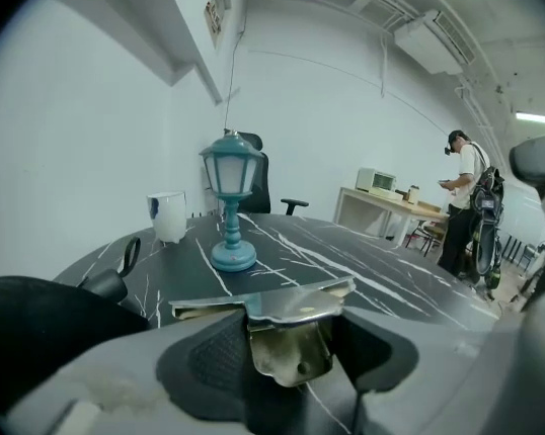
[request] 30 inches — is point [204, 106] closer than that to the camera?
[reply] No
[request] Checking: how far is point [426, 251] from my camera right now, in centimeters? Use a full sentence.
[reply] The depth of point [426, 251] is 133.2 centimeters.
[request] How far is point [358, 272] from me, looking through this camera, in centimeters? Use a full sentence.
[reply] Looking through the camera, point [358, 272] is about 21.6 centimeters away.
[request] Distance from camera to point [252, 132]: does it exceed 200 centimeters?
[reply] No
